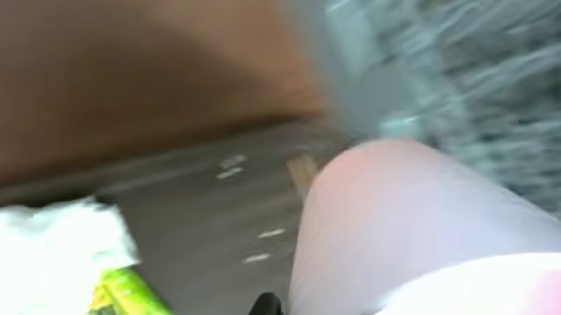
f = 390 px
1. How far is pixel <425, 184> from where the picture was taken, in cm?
Roughly 8.8 centimetres.
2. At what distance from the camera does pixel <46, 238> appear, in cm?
Somewhere near 21.4 centimetres.
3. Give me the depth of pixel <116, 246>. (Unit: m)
Looks like 0.231 metres.
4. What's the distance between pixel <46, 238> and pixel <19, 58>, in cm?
It's about 12.6 centimetres.
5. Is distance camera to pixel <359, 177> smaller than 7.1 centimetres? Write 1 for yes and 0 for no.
0
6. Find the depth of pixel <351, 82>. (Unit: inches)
Estimated at 11.9 inches.
